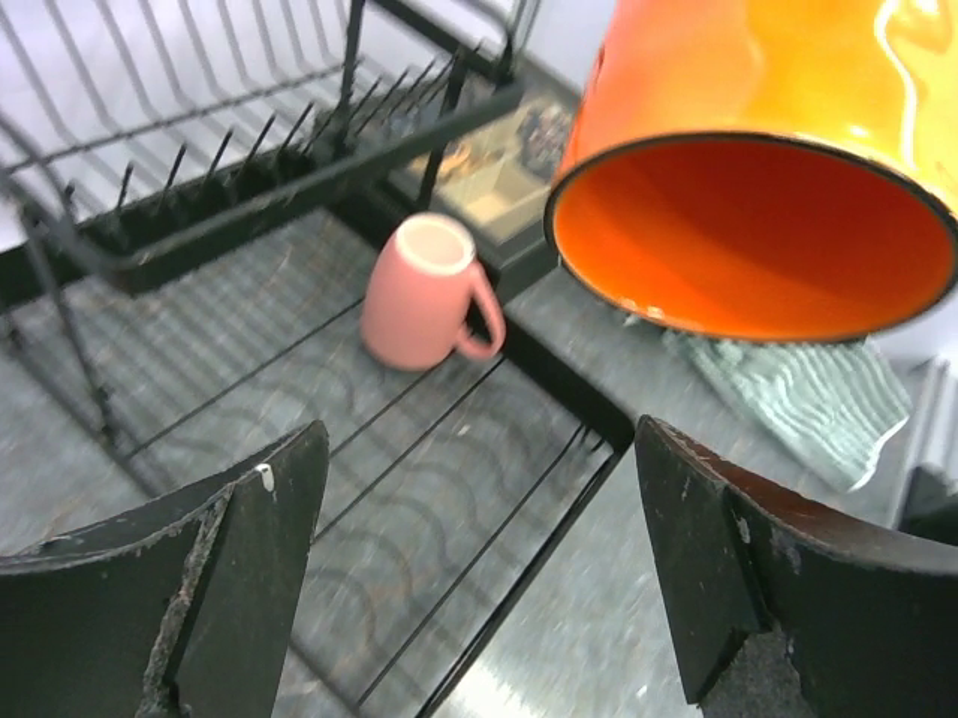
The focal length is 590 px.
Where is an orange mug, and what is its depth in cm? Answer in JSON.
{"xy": [756, 186], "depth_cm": 16.9}
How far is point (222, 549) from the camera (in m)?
0.091
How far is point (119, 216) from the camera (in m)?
0.433
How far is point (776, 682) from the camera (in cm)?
7.7
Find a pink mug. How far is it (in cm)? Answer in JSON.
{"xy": [427, 272], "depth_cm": 40.9}
